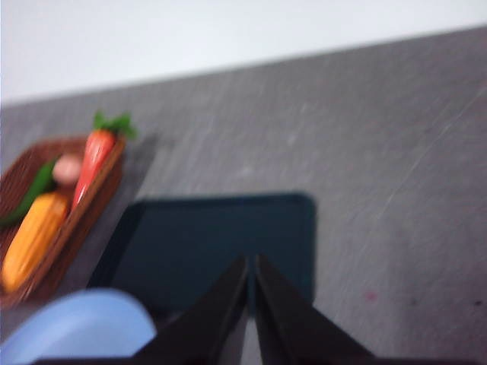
In this image, the corn at pixel (x=42, y=220) sits on the gripper's left.
Aiming the end effector at the light blue plate at pixel (x=93, y=322) requires, in the camera image, a move down.
From where the picture was taken, the light blue plate at pixel (x=93, y=322) is about 38.1 centimetres away.
Depth aside, aligning with the basket at pixel (x=42, y=281) needs a move of 24.2 centimetres to the left and 18.3 centimetres down.
In the photo, the light blue plate at pixel (x=93, y=322) is found to the left of the gripper.
For the fingertips to be even with the basket at pixel (x=42, y=281), the arm must advance 22.9 centimetres.
